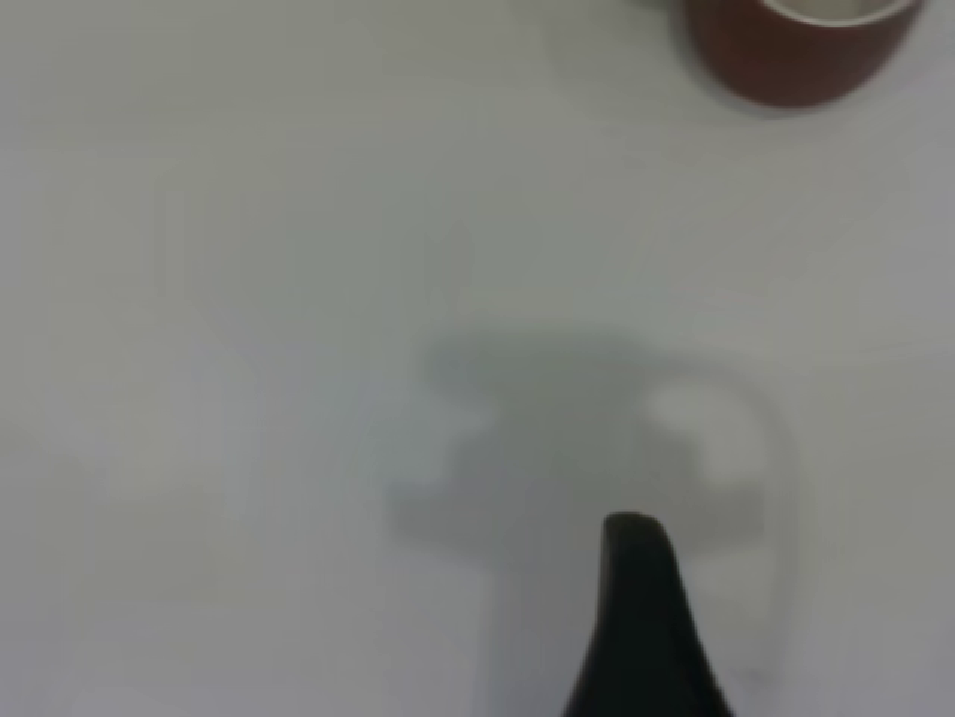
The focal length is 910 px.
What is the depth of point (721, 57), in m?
0.387
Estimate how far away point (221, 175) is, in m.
0.447
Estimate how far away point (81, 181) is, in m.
0.456
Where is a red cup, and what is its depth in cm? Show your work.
Pixel: (787, 53)
Endpoints: (702, 53), (891, 53)
Size in pixels = 891 - 702 = 189 px
Physical size ≈ 7.5 cm
Depth = focal length * physical size / size in pixels = 910 * 7.5 / 189 = 36.1 cm
